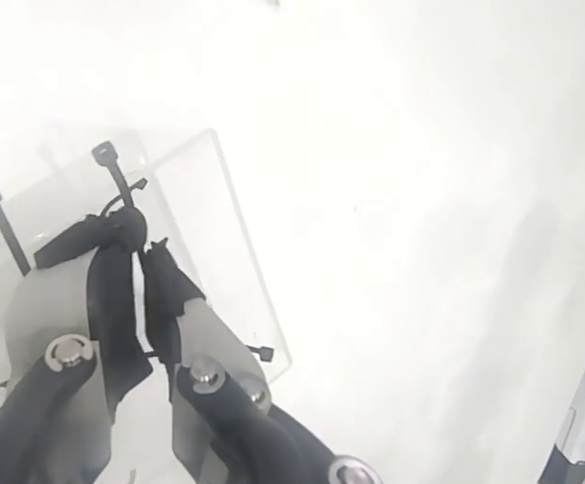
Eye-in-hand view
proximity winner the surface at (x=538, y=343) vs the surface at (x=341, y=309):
the surface at (x=341, y=309)
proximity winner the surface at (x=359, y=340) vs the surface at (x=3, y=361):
the surface at (x=3, y=361)
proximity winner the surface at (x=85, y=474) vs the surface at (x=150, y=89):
the surface at (x=85, y=474)
